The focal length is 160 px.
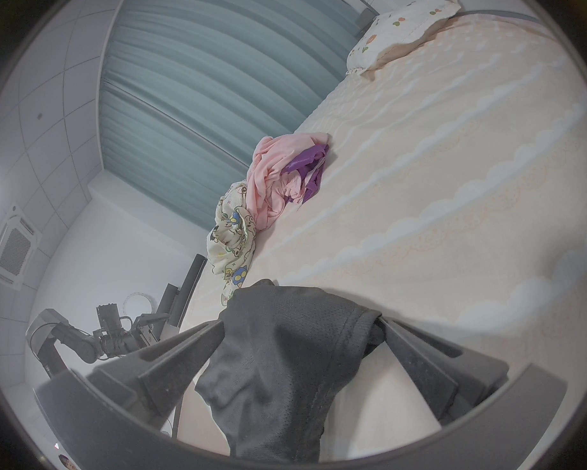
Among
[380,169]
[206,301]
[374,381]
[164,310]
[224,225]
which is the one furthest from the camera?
[164,310]

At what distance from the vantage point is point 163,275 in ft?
7.05

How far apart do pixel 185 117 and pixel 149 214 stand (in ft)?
5.86

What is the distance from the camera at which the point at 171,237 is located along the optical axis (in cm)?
233.5

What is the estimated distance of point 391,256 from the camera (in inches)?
4.36

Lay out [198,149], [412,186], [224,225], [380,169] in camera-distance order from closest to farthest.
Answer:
[412,186] < [380,169] < [224,225] < [198,149]

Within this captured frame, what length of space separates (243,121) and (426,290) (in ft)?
5.65

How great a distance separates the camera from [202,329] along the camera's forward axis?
7.3 centimetres

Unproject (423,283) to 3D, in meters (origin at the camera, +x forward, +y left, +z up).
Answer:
(0.082, -0.079, -0.029)

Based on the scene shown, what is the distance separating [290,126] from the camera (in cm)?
130.3

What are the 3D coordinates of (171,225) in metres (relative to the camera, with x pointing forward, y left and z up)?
(2.389, 2.021, 0.172)

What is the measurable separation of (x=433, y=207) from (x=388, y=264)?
5.4 centimetres

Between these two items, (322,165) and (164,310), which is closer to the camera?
(322,165)

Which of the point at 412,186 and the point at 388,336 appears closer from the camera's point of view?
the point at 388,336

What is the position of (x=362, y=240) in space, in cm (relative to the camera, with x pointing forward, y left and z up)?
(14.1, -6.1, -0.5)

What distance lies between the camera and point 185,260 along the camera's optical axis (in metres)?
2.41

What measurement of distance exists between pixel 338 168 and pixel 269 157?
132 mm

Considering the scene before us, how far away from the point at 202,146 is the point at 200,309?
166.2 centimetres

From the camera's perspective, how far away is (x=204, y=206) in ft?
7.51

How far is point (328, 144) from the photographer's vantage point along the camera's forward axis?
12.95 inches

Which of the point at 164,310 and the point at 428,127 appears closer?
the point at 428,127

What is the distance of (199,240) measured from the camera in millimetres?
2598

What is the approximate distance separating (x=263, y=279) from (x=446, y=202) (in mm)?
229
